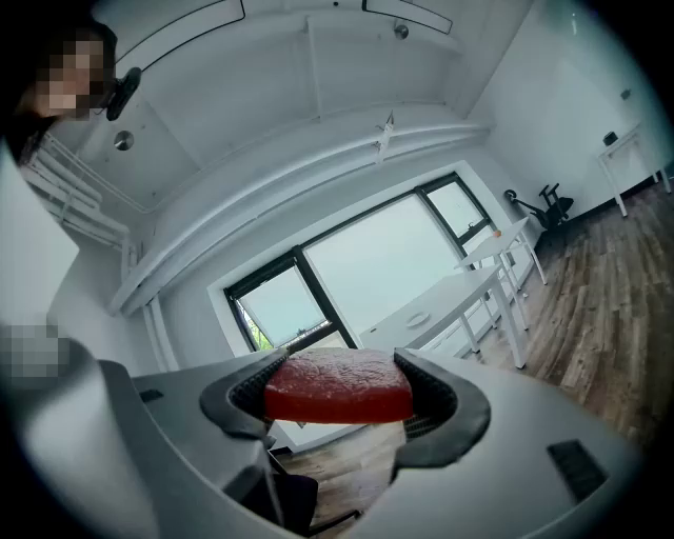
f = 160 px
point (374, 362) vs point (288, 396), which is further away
Point (374, 362).
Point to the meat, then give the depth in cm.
(338, 388), 6 cm
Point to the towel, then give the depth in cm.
I don't see the towel anywhere in the frame.
